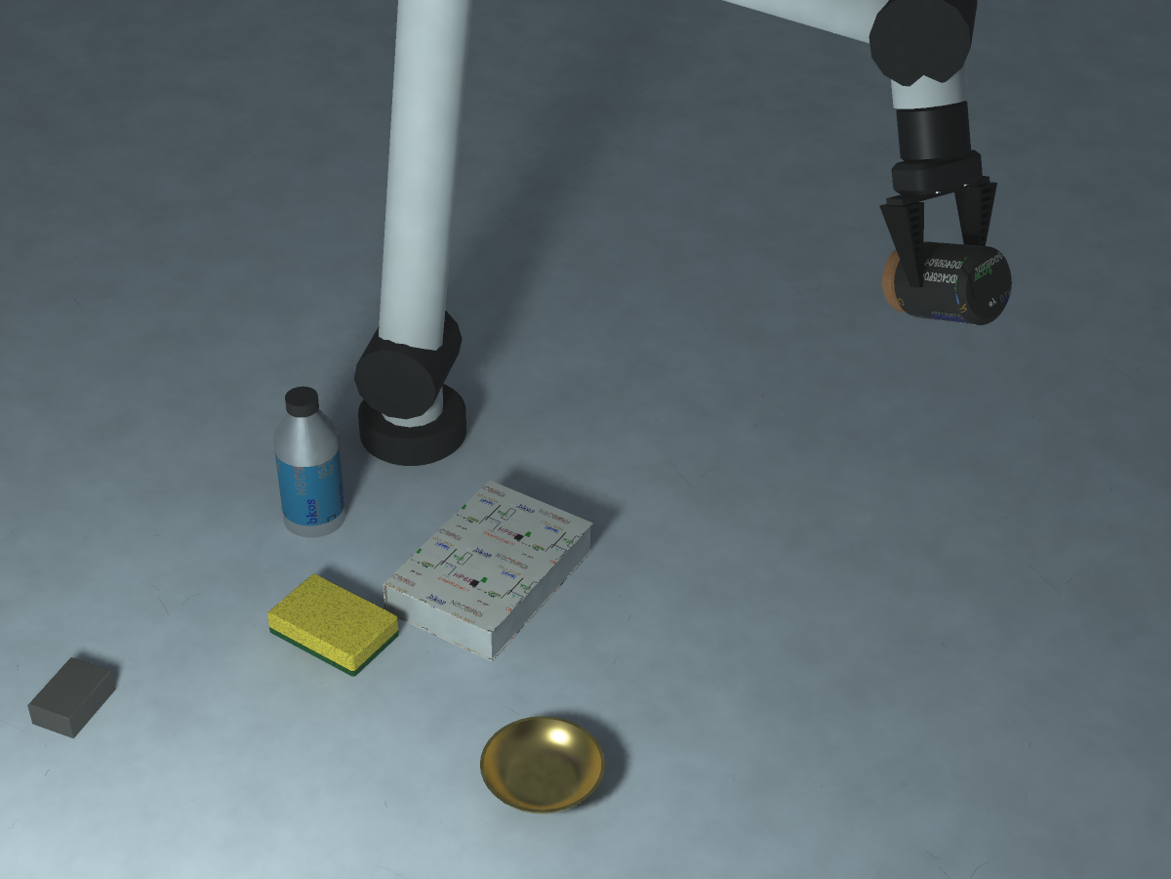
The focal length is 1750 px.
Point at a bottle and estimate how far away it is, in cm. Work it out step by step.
Position in the image: (308, 467)
Edge pixels: (276, 465), (340, 458)
Apparent size = √((340 - 276)² + (465 - 458)²) = 64 px
True size ≈ 5.9 cm
Depth = focal length · true size / apparent size = 1750 · 5.9 / 64 = 161.3 cm
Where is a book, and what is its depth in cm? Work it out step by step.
Position in the image: (488, 569)
Edge pixels: (443, 524), (538, 611)
Apparent size = √((538 - 443)² + (611 - 524)²) = 129 px
True size ≈ 12.4 cm
Depth = focal length · true size / apparent size = 1750 · 12.4 / 129 = 168.2 cm
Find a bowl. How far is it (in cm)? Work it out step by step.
Position in the image: (542, 765)
Edge pixels: (480, 765), (604, 765)
Apparent size = 604 - 480 = 124 px
True size ≈ 10.1 cm
Depth = focal length · true size / apparent size = 1750 · 10.1 / 124 = 142.5 cm
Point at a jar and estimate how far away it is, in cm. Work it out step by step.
Position in the image: (951, 284)
Edge pixels: (882, 277), (1010, 288)
Apparent size = √((1010 - 882)² + (288 - 277)²) = 128 px
True size ≈ 11.3 cm
Depth = focal length · true size / apparent size = 1750 · 11.3 / 128 = 154.5 cm
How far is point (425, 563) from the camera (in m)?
1.585
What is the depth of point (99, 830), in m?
1.388
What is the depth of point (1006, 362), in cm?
190.0
